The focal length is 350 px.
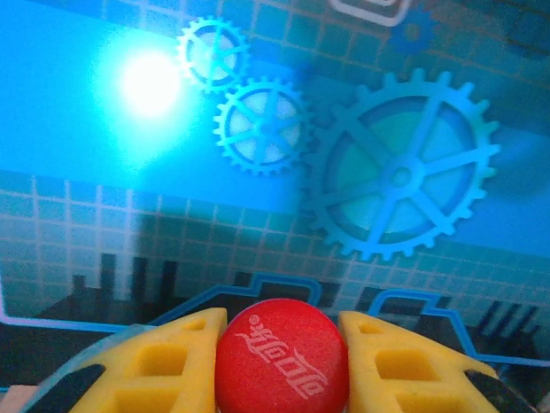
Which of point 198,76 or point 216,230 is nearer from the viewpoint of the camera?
point 198,76

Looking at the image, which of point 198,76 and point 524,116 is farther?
point 524,116

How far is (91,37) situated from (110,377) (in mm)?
400

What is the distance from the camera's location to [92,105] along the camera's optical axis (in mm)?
392

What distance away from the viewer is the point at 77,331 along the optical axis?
545 millimetres

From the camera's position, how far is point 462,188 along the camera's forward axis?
1.654 ft

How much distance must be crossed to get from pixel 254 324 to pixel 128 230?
0.441 m

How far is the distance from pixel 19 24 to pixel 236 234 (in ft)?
1.112

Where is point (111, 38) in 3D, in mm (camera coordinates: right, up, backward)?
(-174, 178, -363)

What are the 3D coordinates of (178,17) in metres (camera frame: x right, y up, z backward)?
(-0.102, 0.200, -0.361)

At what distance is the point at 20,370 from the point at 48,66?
0.498 metres

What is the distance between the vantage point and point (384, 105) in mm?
432

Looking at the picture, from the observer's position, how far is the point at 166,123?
0.412 m

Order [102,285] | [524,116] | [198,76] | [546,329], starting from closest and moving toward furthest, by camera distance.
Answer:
[198,76], [524,116], [102,285], [546,329]

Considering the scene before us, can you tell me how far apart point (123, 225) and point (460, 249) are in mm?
521

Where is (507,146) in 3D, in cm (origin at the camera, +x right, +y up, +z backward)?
(32.9, 8.4, -47.9)

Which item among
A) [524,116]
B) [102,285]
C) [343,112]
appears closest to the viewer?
[343,112]

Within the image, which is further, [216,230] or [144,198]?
[216,230]

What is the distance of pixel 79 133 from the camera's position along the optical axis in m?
0.405

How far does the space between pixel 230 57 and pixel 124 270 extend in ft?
1.094

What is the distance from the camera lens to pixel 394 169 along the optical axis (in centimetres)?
47.8

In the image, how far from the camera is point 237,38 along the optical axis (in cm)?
37.7

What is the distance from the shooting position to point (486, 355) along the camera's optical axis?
0.701 m
